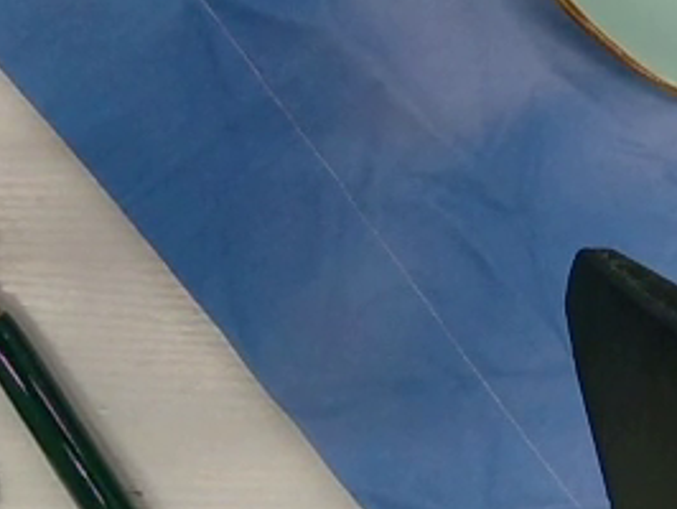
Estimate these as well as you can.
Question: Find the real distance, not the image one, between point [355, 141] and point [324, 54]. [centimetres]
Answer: 2.4cm

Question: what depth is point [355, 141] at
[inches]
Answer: 10.0in

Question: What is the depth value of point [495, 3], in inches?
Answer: 9.9in

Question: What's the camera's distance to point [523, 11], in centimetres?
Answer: 25.3cm

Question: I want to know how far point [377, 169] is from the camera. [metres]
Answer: 0.258m

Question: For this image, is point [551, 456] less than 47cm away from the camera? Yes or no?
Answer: yes

